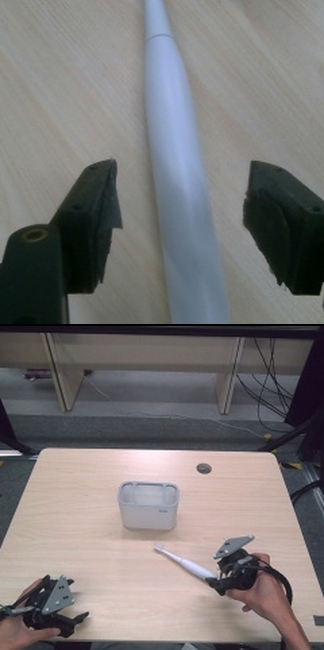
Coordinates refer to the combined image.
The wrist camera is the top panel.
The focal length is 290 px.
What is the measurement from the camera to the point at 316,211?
0.07m

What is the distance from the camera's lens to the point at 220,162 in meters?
0.16

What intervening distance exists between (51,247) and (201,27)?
0.16m

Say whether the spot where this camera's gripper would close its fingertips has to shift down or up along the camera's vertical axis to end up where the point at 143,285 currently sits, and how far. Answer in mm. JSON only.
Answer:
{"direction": "down", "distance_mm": 55}

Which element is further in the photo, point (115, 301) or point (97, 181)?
point (115, 301)

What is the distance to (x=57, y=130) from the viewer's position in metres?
0.16

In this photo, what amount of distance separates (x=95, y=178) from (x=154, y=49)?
10.6cm

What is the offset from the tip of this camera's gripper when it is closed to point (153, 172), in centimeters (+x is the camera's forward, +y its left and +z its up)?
(3.9, 1.1, 0.1)

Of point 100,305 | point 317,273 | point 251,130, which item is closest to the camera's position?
point 317,273

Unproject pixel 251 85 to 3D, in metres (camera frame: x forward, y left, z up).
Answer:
(0.174, -0.053, 0.045)

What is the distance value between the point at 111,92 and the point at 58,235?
0.12m

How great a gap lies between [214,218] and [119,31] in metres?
0.12

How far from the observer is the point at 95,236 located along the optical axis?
0.230 ft

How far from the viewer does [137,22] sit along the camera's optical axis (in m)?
0.18

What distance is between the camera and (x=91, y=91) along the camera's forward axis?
0.17m

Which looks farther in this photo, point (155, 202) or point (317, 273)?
point (155, 202)

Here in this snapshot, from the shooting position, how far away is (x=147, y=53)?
16.7 cm

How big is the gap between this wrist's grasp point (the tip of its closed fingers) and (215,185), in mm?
52

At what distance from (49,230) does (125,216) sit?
87 mm

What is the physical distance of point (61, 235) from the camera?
6.8 cm

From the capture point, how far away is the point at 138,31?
7.03 inches

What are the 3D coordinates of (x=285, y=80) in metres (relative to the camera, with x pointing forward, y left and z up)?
(0.176, -0.073, 0.049)

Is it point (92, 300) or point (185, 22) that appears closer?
point (92, 300)

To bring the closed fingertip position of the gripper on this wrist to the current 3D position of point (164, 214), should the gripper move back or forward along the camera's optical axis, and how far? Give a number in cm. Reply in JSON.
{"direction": "forward", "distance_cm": 2.9}

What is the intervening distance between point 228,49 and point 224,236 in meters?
0.11

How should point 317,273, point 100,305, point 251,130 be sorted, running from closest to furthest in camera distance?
point 317,273 < point 100,305 < point 251,130

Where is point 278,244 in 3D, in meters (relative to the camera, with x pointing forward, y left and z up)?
(0.079, -0.031, -0.022)
